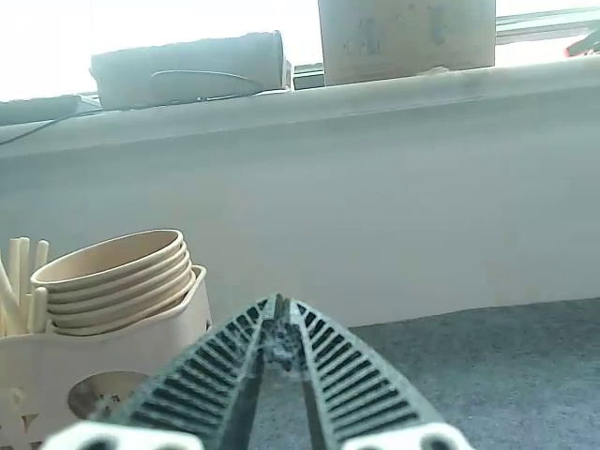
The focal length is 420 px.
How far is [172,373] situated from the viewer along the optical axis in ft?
0.305

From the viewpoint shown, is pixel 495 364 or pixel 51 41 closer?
pixel 495 364

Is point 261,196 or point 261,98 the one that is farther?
point 261,196

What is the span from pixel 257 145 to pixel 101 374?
292mm

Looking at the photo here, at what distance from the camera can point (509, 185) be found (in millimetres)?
463

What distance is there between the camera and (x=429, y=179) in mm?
459

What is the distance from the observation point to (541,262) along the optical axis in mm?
487

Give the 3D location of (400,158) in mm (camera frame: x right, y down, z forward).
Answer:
(96, -71, 452)

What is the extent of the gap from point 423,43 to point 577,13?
486 mm

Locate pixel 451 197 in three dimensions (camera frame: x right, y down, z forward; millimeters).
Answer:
(154, -31, 465)

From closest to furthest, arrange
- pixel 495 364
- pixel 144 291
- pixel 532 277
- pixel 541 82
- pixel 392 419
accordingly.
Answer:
1. pixel 392 419
2. pixel 144 291
3. pixel 495 364
4. pixel 541 82
5. pixel 532 277

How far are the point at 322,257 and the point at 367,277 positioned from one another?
57 mm

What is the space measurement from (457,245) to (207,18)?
0.589 metres

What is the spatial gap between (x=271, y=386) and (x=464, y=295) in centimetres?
24.7

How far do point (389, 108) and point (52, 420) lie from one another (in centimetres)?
37.4

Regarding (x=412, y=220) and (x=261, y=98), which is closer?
(x=261, y=98)

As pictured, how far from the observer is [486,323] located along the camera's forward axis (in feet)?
1.529

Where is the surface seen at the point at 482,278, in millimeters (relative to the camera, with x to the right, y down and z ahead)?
(198, 62, 490)

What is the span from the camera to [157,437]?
2.81 inches

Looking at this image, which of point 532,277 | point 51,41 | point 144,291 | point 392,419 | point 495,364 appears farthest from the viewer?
point 51,41

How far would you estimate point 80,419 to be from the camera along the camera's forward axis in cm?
20.8

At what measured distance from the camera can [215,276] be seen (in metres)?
0.479

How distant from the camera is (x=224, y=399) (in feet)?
0.290
